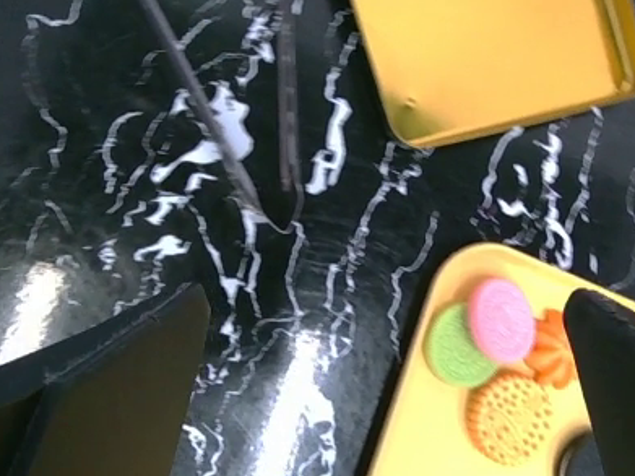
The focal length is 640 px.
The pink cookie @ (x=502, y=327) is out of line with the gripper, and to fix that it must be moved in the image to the left.
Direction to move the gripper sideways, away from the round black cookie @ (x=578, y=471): left.
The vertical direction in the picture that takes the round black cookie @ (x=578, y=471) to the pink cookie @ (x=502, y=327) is up.
